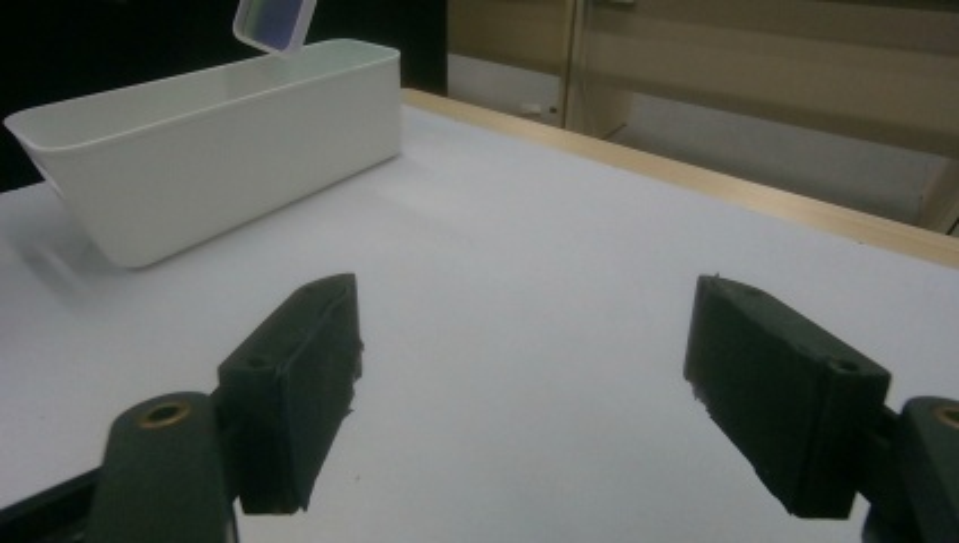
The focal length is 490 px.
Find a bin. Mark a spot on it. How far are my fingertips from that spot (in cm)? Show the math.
Where the fingertips would meet: at (517, 299), depth ≈ 11.2 cm
Bin: at (227, 159), depth ≈ 34.7 cm
Forward = object depth - fingertip depth = 34.7 - 11.2 = 23.5 cm
Right of the fingertips ≈ -18.7 cm
Down from the fingertips ≈ -8.6 cm
Total distance = √(forward² + right² + down²) = √(23.5² + (-18.7)² + (-8.6)²) = 31.2 cm
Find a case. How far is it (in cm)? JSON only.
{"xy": [274, 23], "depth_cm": 37.7}
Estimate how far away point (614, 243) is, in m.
0.359
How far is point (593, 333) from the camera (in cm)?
28.8
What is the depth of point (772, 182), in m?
1.758
